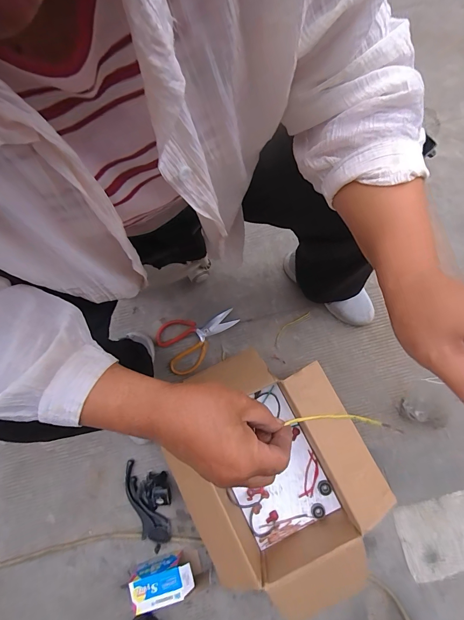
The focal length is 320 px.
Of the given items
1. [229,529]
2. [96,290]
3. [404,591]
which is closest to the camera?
[96,290]

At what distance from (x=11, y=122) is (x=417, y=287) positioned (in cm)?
28.6

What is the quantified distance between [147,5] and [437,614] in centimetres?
104.8

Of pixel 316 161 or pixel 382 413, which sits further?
pixel 382 413

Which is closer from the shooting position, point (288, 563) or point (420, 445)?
point (288, 563)

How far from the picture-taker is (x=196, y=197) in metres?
0.300

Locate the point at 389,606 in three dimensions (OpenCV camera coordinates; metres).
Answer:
(0.333, 0.627, 0.674)

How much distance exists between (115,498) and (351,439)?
53.0 cm

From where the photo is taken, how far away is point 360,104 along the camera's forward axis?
10.47 inches

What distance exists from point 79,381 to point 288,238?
26.71 inches

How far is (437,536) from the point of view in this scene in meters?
0.698

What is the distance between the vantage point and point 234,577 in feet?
1.950

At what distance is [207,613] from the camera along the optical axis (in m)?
0.681

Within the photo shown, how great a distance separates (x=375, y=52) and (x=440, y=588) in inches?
37.70

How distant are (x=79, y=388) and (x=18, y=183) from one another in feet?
0.510

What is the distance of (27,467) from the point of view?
0.734 metres

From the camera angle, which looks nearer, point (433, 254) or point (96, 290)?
point (433, 254)

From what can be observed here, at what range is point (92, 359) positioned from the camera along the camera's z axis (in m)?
0.271

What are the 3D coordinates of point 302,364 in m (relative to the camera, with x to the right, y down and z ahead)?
(0.171, 0.133, 0.774)

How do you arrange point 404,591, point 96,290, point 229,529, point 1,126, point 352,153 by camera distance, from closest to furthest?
point 1,126 < point 352,153 < point 96,290 < point 229,529 < point 404,591

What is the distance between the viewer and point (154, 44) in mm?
171

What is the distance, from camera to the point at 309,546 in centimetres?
66.4

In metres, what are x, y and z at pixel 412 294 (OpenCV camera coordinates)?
(0.132, -0.012, 0.234)
